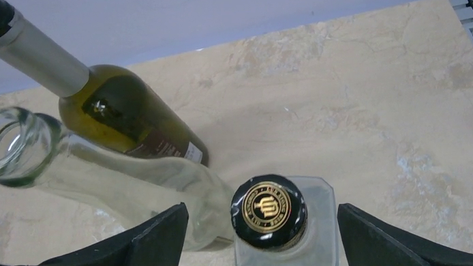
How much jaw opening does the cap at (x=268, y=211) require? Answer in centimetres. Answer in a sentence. Side to side, the width of the cap at (x=268, y=211) is about 2.8 cm.
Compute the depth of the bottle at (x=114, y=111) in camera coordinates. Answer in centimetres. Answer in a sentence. From where the picture was taken, the bottle at (x=114, y=111) is about 23.3 cm away.
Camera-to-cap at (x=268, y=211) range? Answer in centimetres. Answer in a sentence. Judging by eye, the cap at (x=268, y=211) is 10.8 cm from the camera.
